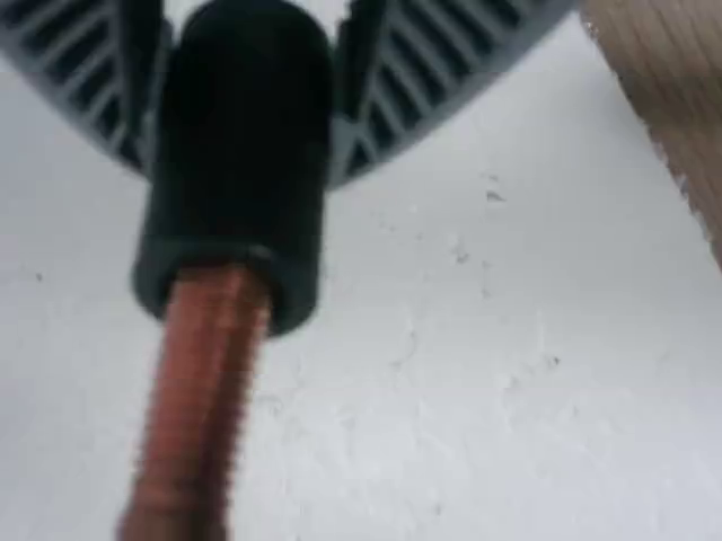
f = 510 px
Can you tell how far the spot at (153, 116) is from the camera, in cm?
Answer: 9.2 centimetres
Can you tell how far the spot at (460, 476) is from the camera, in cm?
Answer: 21.3 centimetres
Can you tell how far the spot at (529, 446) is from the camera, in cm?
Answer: 21.7 centimetres
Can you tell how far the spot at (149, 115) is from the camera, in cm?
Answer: 9.2 centimetres
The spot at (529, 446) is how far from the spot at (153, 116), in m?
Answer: 0.196 metres
